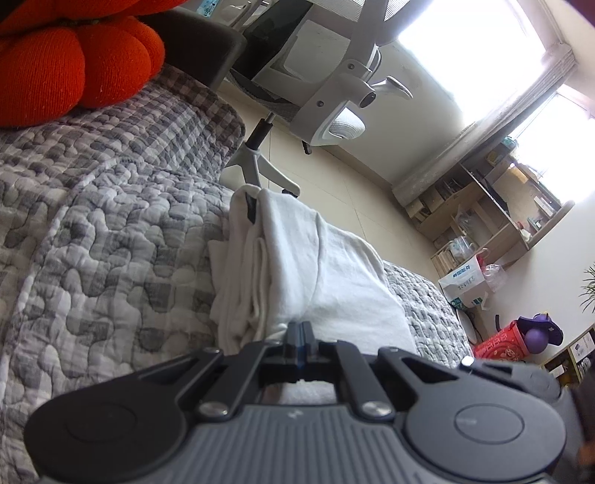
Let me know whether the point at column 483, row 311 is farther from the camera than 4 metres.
no
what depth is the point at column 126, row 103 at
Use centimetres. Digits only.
28.7
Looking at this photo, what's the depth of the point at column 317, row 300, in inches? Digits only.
7.0
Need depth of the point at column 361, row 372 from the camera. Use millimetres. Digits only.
77
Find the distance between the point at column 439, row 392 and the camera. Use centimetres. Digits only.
6.3
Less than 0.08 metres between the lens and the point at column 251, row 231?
no
